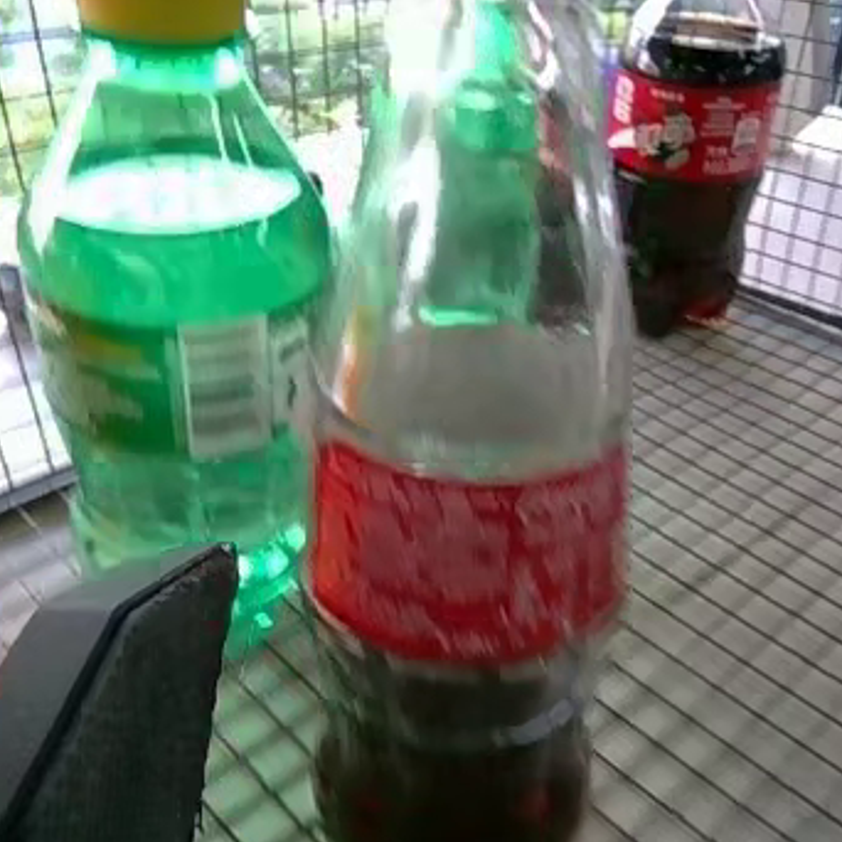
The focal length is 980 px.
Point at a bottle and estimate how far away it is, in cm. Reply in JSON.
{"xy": [429, 626], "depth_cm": 14.3}
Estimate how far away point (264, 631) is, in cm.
24.7
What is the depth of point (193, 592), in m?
0.088
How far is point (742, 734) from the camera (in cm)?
23.6
